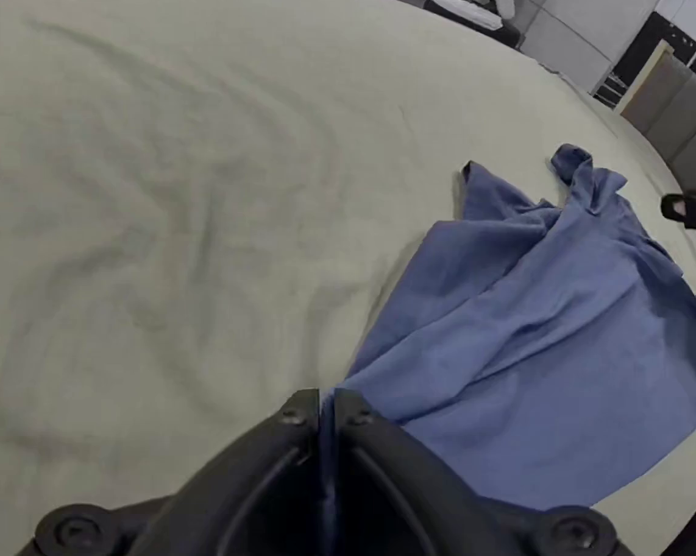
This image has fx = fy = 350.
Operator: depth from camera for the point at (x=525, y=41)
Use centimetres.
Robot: Approximately 246.1 cm.
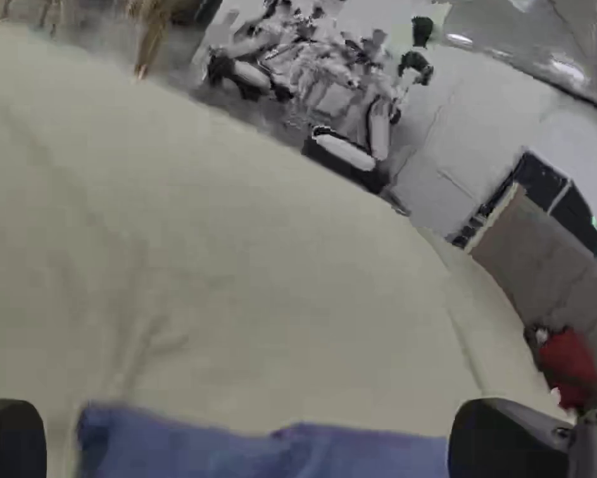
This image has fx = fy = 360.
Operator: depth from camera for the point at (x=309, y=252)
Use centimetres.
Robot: Approximately 59.7 cm.
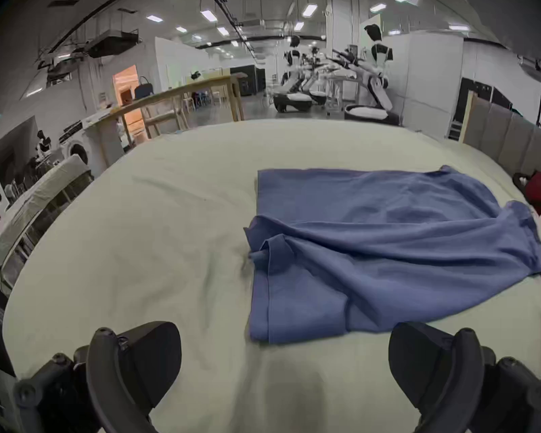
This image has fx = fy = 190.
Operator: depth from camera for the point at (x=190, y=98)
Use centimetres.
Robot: Approximately 508.7 cm.
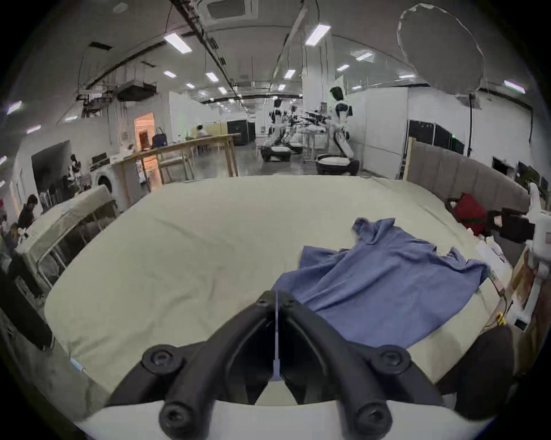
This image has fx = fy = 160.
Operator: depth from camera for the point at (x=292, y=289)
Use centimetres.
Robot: Approximately 29.3 cm.
